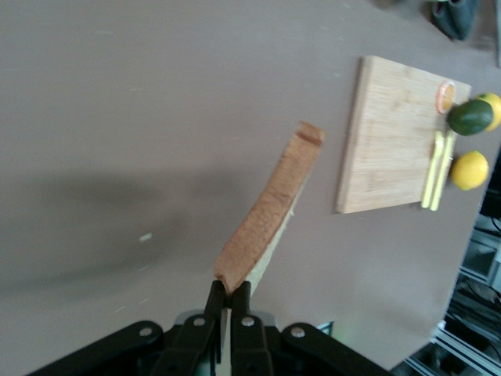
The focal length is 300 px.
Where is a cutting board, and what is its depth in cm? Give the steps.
Location: (395, 117)
Opposite edges: (382, 207), (408, 67)
Span in pixels = √((408 − 382)² + (207 − 67)²) = 142 px
Actual span ≈ 23.4 cm
Depth = focal length × actual span / span in pixels = 300 × 23.4 / 142 = 49.4 cm
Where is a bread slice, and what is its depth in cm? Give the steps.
Location: (243, 262)
Opposite edges: (226, 291), (314, 127)
Span in pixels = √((314 − 226)² + (291 − 127)²) = 186 px
Actual span ≈ 9.9 cm
Depth = focal length × actual span / span in pixels = 300 × 9.9 / 186 = 16.0 cm
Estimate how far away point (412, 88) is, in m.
0.495
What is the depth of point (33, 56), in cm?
23.3
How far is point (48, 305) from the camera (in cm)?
28.8
